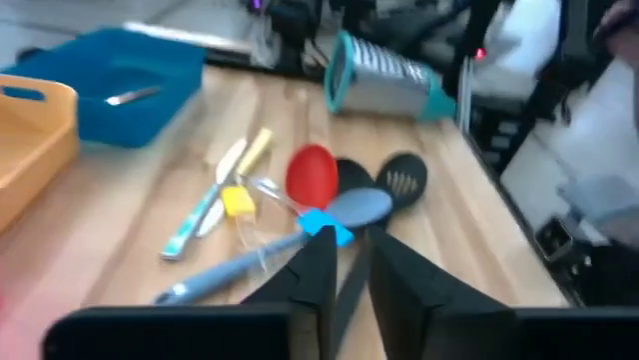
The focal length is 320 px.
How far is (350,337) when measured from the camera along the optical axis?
0.254m

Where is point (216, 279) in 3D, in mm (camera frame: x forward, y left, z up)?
(266, 88, -79)

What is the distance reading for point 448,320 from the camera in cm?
5.1

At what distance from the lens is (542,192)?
1.353 ft

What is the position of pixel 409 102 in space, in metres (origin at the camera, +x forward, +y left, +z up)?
(0.548, -0.149, 0.137)

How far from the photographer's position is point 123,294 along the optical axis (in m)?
0.253

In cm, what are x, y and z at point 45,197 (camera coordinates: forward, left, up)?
(30.4, 26.4, -1.4)

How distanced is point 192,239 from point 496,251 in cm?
30.0

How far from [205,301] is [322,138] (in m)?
0.269

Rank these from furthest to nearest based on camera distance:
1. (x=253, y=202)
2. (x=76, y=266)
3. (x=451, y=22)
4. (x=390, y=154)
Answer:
(x=451, y=22)
(x=390, y=154)
(x=253, y=202)
(x=76, y=266)

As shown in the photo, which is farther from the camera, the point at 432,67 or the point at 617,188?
the point at 432,67

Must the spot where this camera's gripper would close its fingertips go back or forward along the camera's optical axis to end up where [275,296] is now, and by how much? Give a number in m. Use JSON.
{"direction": "back", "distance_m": 0.048}

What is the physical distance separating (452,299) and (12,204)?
14.79 inches

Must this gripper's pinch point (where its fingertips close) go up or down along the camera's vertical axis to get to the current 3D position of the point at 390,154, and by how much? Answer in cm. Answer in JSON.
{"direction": "up", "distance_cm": 6.0}

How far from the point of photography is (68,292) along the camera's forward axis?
0.817 feet

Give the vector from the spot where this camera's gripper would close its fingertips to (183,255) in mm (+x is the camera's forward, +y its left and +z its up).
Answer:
(173, 132, -44)

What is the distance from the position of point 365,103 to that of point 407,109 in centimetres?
7.7

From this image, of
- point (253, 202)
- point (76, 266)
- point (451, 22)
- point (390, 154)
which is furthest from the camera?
point (451, 22)

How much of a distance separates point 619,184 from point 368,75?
36.5cm

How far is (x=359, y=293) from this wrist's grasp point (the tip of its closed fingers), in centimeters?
17.5

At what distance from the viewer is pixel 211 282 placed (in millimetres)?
264

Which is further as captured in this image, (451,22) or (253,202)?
(451,22)

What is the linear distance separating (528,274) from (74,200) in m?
0.447

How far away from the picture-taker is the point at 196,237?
0.297 meters

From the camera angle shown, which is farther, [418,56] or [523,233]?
[418,56]

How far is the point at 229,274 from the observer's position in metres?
0.273

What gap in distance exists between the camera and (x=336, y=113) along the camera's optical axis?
0.519 m
